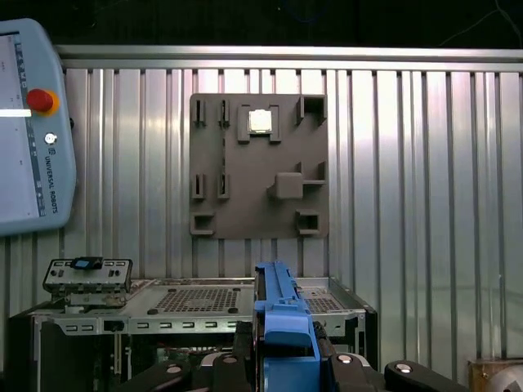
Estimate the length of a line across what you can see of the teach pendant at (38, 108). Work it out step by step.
Actual span ≈ 28.7 cm
Edge pixels: (38, 24), (38, 230)
Span in pixels = 230 - 24 = 206 px
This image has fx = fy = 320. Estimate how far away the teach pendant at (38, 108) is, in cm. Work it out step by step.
Depth = focal length × actual span / span in pixels = 320 × 28.7 / 206 = 44.6 cm
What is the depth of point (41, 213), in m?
0.445
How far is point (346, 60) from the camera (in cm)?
50.1
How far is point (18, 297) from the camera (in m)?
0.473
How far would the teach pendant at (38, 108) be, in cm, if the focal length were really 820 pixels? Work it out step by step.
Depth = focal length × actual span / span in pixels = 820 × 28.7 / 206 = 114.2 cm
